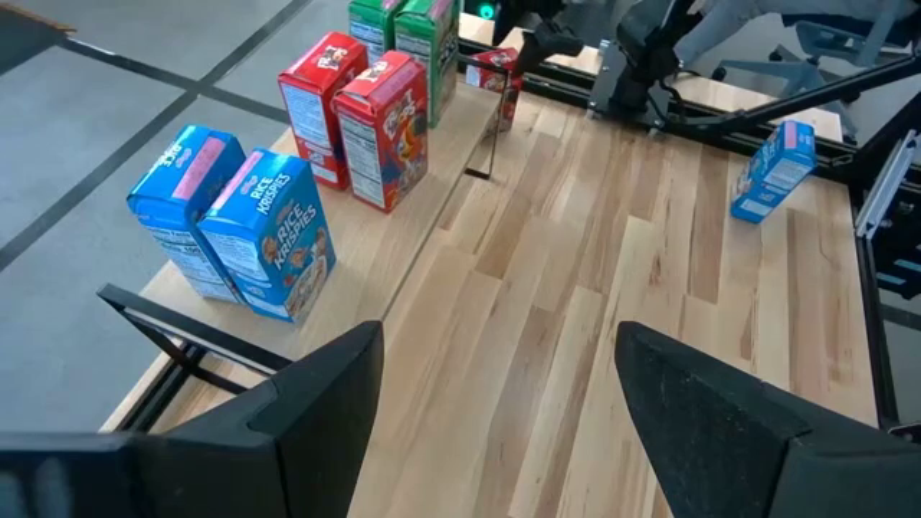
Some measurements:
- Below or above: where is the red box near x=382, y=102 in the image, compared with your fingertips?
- The red box near x=382, y=102 appears above the fingertips in the image.
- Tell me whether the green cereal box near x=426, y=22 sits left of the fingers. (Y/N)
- Y
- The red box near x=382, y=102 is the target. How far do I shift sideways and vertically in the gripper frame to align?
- Move 7.3 centimeters to the left and 4.9 centimeters up.
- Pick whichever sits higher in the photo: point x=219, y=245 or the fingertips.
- Point x=219, y=245 is higher in the photo.
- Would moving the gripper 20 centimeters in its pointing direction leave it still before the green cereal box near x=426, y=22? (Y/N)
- Y
